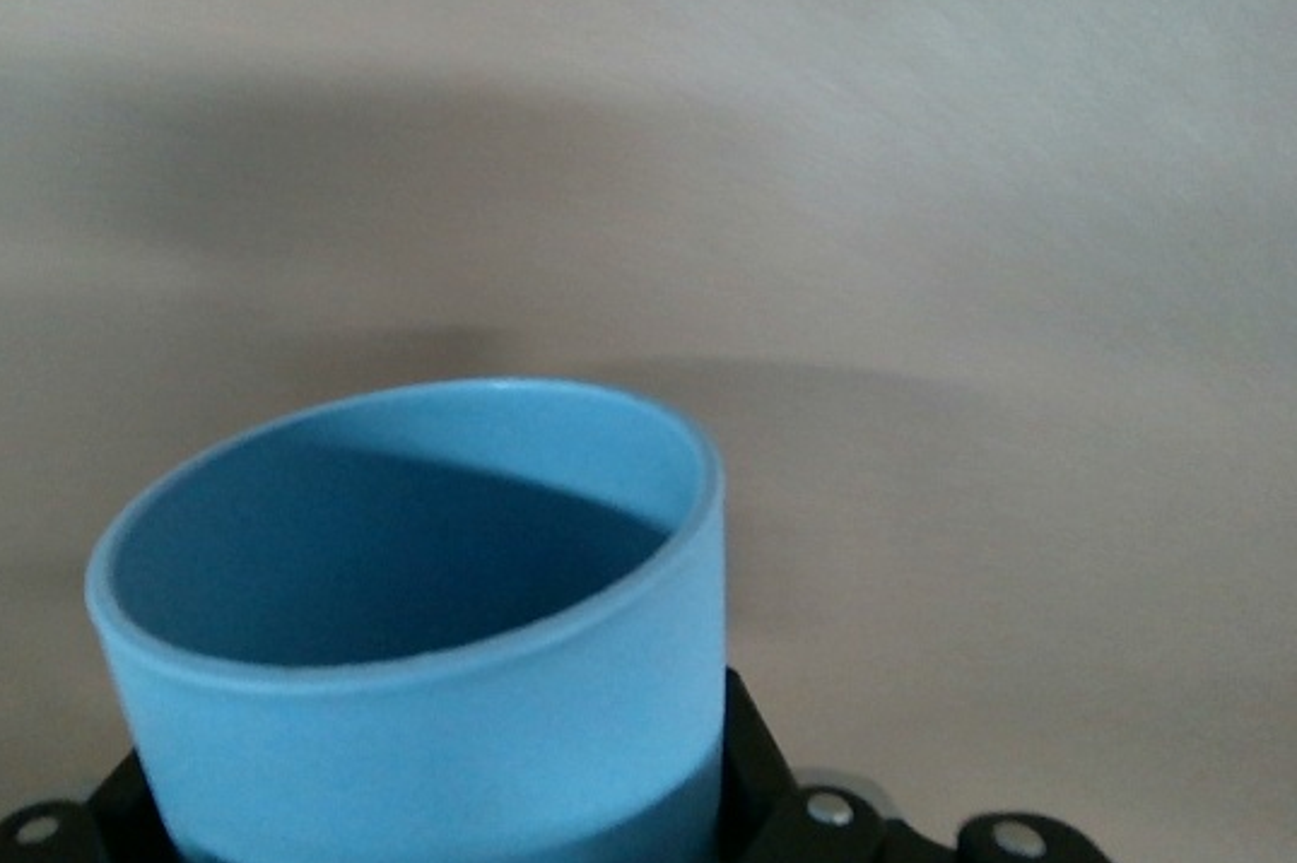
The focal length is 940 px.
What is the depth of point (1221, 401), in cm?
17.9
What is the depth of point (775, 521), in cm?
19.3
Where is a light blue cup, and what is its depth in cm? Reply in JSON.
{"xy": [411, 630], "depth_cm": 15.1}
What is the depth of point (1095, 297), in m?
0.17
